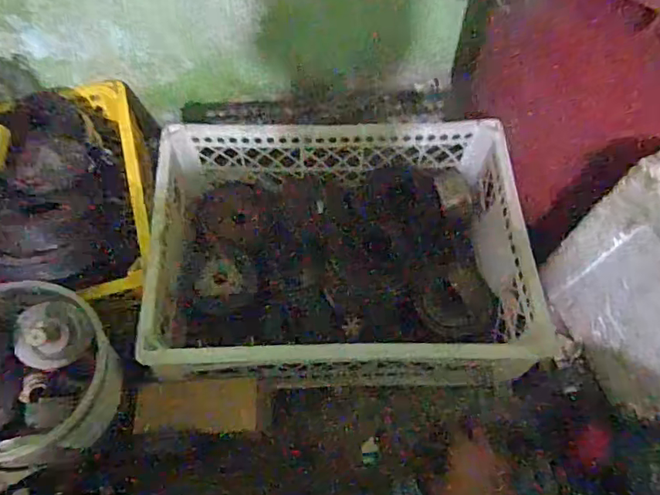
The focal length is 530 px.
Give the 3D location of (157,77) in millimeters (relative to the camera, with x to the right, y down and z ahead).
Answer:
(-237, -232, 731)

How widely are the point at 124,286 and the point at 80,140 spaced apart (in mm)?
237

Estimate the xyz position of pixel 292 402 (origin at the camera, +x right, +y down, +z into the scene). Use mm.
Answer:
(-44, 185, 631)

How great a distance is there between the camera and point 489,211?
660 millimetres

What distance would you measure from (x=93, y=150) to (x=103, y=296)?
0.242 m

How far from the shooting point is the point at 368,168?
2.307 ft

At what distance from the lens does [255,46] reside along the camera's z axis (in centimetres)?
74.1

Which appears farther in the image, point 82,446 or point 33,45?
point 33,45

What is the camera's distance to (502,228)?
2.098 feet

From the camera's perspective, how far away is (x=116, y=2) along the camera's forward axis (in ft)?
2.083

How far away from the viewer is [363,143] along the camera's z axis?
69.6 cm

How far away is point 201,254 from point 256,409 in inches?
7.54

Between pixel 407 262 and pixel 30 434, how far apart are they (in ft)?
1.501

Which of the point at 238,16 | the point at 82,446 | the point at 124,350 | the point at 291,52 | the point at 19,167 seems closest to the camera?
the point at 82,446

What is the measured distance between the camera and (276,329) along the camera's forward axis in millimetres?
651

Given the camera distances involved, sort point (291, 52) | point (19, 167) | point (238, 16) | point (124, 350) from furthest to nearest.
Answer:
1. point (291, 52)
2. point (238, 16)
3. point (19, 167)
4. point (124, 350)

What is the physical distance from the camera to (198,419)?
1.874ft

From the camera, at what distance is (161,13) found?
2.168ft

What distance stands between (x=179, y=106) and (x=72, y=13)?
0.183 meters

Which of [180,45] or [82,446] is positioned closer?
[82,446]

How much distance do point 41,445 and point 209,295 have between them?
0.229 meters

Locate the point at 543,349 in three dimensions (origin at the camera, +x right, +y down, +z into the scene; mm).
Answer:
(255, 122, 647)

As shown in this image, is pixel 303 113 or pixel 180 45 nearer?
pixel 180 45
